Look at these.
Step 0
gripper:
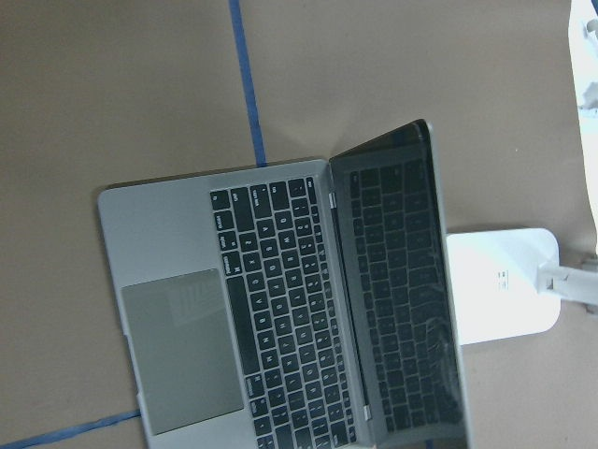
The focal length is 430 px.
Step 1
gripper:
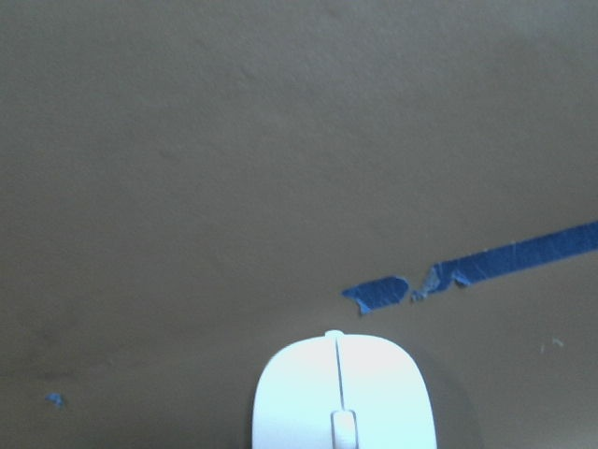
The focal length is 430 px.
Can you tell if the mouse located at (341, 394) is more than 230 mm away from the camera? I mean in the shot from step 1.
No

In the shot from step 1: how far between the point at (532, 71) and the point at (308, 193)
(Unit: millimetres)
Around 81 mm

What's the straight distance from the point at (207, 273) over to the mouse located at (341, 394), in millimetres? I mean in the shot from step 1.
Around 57 mm

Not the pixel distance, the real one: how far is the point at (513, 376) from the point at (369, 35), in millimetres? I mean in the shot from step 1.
Around 125 mm

